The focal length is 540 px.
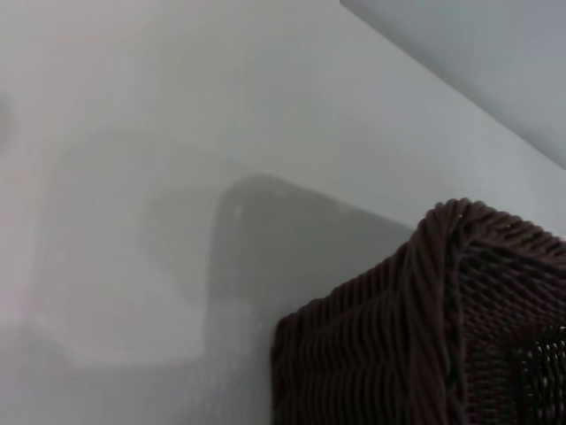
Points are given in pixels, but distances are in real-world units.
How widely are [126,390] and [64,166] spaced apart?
84 mm

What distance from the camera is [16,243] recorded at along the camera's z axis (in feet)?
0.597

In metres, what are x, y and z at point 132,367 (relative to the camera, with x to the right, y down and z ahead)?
(-0.053, 0.055, 0.197)

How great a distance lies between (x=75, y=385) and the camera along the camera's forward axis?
0.600 feet

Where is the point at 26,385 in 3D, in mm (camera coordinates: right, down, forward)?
(-80, 54, 174)

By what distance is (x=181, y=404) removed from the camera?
0.675 ft

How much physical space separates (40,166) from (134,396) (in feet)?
0.291

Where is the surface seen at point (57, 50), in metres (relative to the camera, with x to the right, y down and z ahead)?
(-0.084, -0.063, 0.209)

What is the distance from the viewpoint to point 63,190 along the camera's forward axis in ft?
0.643

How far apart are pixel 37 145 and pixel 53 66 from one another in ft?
0.109

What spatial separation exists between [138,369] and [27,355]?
39 millimetres

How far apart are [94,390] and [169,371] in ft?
0.096

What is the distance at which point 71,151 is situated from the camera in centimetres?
20.2

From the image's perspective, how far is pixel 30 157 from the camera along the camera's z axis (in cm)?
19.2

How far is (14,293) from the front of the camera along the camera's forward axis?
0.583 feet

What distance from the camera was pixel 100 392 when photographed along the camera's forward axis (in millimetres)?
187

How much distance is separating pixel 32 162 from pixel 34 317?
0.054m

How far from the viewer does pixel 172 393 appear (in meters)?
0.204
